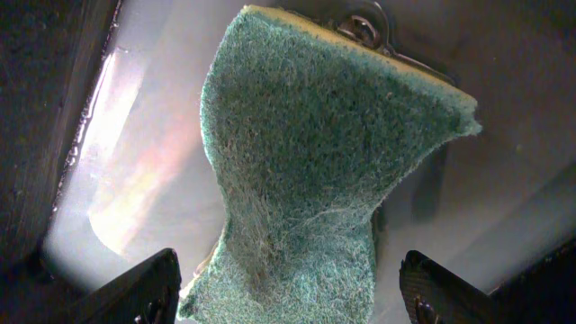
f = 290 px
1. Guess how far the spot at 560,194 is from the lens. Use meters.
0.098
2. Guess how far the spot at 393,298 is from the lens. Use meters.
0.127
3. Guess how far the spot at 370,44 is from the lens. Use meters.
0.092
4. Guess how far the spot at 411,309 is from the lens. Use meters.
0.088
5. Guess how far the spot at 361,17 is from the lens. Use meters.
0.090
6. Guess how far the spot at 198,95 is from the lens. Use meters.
0.111
